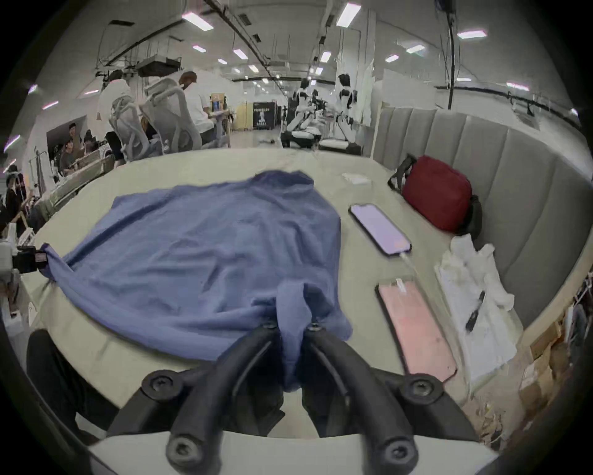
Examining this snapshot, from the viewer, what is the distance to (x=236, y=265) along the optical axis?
238mm

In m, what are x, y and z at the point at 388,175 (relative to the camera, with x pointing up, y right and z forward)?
(0.280, 0.414, 0.693)

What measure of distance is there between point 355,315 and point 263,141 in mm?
4672

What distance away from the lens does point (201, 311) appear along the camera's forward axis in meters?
0.175

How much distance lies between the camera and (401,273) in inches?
10.14

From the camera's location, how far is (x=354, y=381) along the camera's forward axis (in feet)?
0.155

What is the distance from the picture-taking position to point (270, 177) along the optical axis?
0.449 m

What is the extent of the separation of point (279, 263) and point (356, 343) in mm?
149

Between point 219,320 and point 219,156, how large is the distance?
0.863 metres

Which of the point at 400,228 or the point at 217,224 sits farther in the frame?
the point at 400,228

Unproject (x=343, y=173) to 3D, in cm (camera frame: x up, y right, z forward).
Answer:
(25.1, 18.3, 63.7)

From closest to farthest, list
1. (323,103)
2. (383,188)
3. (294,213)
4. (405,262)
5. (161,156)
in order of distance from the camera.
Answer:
(405,262) → (294,213) → (383,188) → (161,156) → (323,103)

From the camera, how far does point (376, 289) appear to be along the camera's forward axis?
0.233 m

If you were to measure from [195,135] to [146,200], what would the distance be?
102.8cm

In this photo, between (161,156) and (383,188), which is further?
(161,156)

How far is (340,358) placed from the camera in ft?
0.198

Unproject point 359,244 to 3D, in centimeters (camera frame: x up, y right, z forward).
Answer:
(-1.2, 11.7, 31.2)

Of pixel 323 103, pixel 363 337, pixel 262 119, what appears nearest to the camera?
pixel 363 337

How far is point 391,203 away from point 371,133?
3009 mm

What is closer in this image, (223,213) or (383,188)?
(223,213)

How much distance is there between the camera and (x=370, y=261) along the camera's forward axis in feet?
0.912

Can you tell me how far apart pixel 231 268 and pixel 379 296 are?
21.2cm

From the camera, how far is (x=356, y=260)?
280 mm
